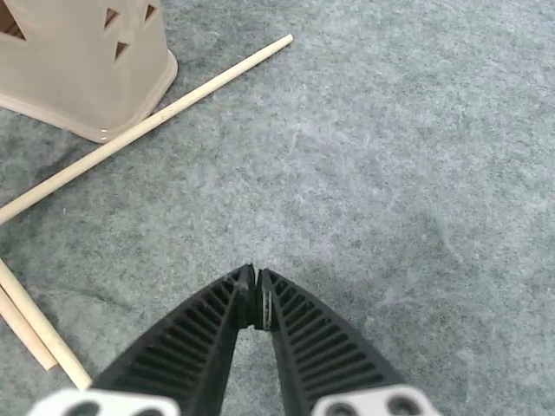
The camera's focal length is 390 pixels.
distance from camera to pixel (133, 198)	19 cm
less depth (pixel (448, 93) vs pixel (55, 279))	pixel (55, 279)
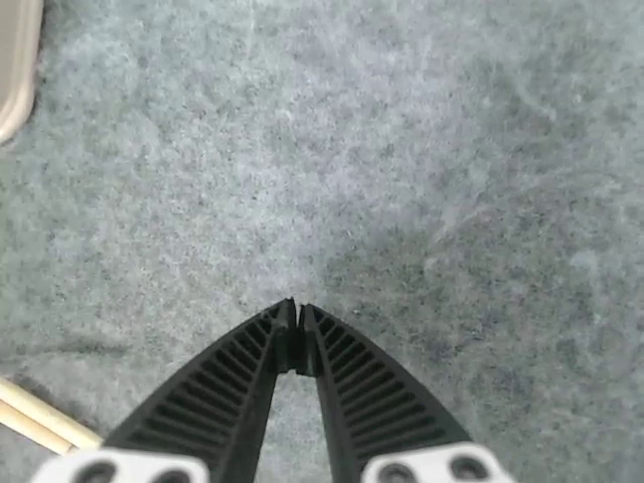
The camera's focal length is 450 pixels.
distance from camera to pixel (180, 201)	16 cm
